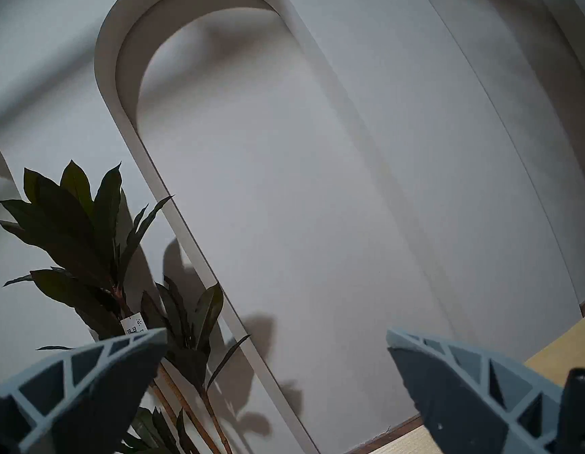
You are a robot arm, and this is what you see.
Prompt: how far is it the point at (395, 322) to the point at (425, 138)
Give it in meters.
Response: 0.76 meters.

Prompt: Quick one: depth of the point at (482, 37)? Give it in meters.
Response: 1.41 meters.

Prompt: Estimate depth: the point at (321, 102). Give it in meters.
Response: 1.37 meters.

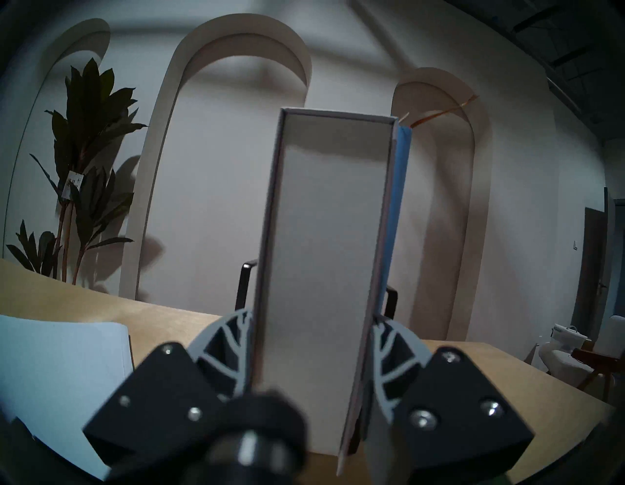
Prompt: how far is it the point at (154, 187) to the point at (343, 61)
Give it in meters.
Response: 1.33 meters.

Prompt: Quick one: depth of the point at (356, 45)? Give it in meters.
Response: 1.28 meters.

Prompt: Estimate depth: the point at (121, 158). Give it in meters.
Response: 1.10 meters.

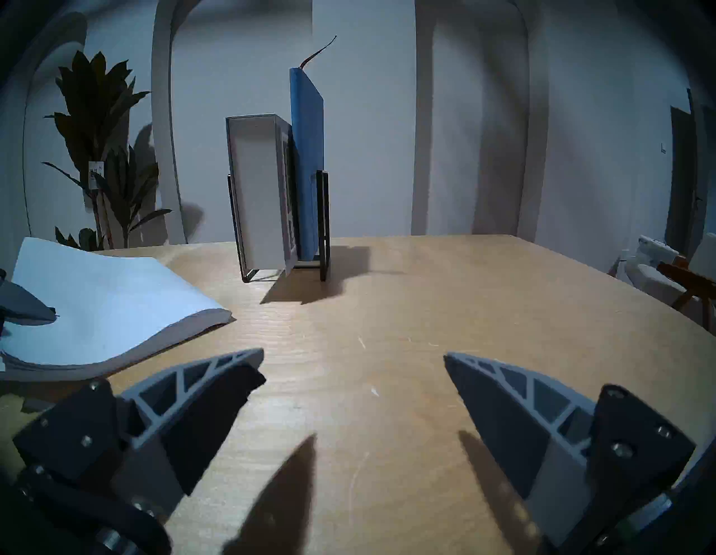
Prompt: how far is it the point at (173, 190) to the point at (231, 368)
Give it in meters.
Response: 1.69 meters.

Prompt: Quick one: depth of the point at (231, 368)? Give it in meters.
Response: 0.09 meters.

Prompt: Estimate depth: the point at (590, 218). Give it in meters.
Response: 1.54 meters.

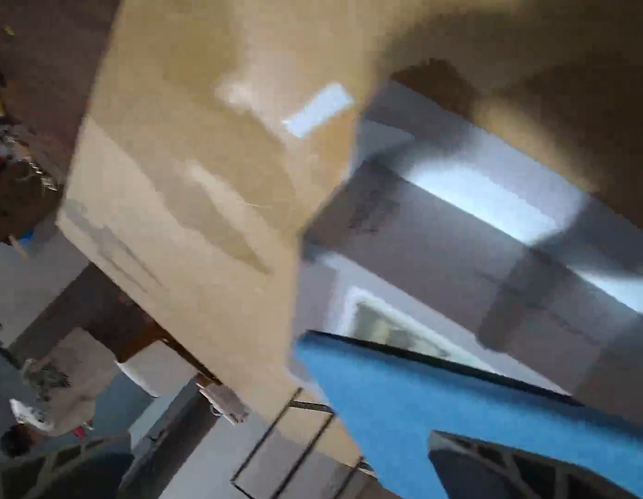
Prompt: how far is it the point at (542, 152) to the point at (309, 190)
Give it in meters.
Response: 0.12 meters.

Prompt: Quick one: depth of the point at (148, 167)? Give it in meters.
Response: 0.35 meters.

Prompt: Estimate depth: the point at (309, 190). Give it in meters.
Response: 0.25 meters.

